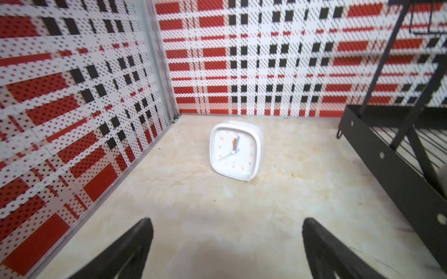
[request] What distance is the white square clock at 235,152 from the robot's fingertips in inches? Round it. Just the number.
[reply] 7
